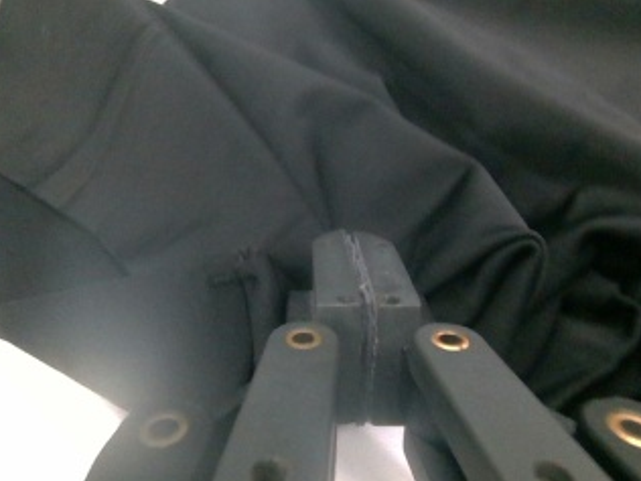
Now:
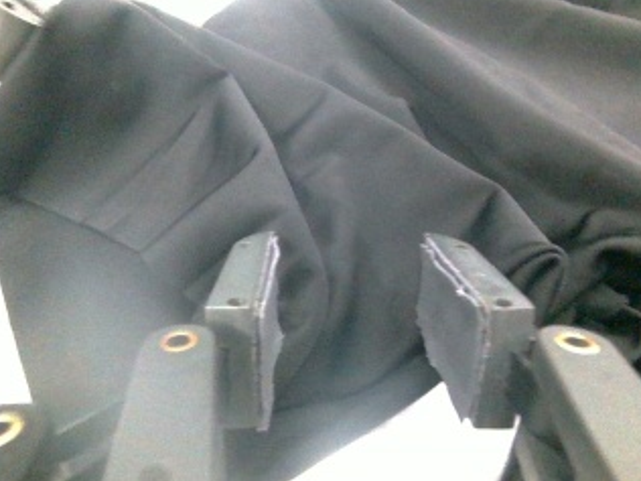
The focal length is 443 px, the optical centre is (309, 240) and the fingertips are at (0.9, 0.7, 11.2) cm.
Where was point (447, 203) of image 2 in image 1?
[419, 181]
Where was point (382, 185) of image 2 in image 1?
[351, 163]
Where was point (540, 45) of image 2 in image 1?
[527, 10]
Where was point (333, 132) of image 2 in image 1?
[300, 113]
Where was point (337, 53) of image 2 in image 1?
[310, 29]
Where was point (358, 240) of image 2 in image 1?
[322, 219]
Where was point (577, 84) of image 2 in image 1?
[568, 50]
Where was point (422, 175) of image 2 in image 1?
[394, 153]
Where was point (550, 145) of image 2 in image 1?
[532, 118]
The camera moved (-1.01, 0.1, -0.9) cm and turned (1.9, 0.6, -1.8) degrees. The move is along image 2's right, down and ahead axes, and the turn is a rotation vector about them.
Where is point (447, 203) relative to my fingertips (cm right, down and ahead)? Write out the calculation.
Same point in image 1: (419, 181)
Lens distortion: small
Without the rotation = (419, 181) rotated by (-1.9, -0.6, 1.8) degrees = (415, 199)
Disparity in x = 415 - 447 = -32 px
Pixels from centre = 415 - 309 = 106 px
Depth = (focal length * move right - pixels from centre * move ahead) / disparity = (443 * (-1.01) - 106 * (-0.9)) / (-32) = (-447.43 - (-95.4)) / (-32) = -352.03 / (-32) = 11.0 cm
Right of the camera = (x - centre x) * depth / focal length = (447 - 309) * 11.0 / 443 = 3.4 cm
Down from the camera = (y - centre y) * depth / focal length = (203 - 240) * 11.0 / 443 = -0.9 cm
Offset = (right, down, depth) - fingertips = (3.4, -0.9, 11.0) - (0.9, 0.7, 11.2) = (2.5, -1.6, -0.2) cm
Would closing now pinch that exact spot? maybe
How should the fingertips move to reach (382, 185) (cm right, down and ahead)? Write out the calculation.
Same point in image 1: (351, 163)
Lens distortion: small
Without the rotation = (351, 163) rotated by (-1.9, -0.6, 1.8) degrees = (348, 179)
Disparity in x = 348 - 382 = -34 px
Pixels from centre = 348 - 309 = 39 px
Depth = (focal length * move right - pixels from centre * move ahead) / disparity = (443 * (-1.01) - 39 * (-0.9)) / (-34) = (-447.43 - (-35.1)) / (-34) = -412.33 / (-34) = 12.1 cm
Right of the camera = (x - centre x) * depth / focal length = (382 - 309) * 12.1 / 443 = 2.0 cm
Down from the camera = (y - centre y) * depth / focal length = (185 - 240) * 12.1 / 443 = -1.5 cm
Offset = (right, down, depth) - fingertips = (2.0, -1.5, 12.1) - (0.9, 0.7, 11.2) = (1.1, -2.2, 0.9) cm
Would closing now pinch that exact spot? no
